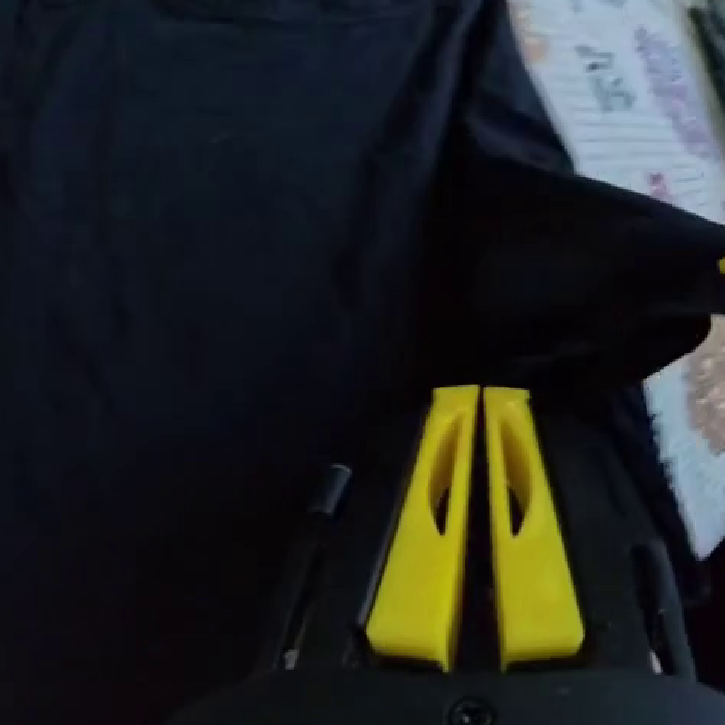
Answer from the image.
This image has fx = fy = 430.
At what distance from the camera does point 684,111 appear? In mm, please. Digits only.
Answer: 290
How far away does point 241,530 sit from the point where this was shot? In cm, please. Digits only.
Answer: 16.4
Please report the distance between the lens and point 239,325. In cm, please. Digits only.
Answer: 16.9
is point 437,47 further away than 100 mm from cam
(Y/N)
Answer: Y.
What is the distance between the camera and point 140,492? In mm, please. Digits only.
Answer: 158
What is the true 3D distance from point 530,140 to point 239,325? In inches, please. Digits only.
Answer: 7.2
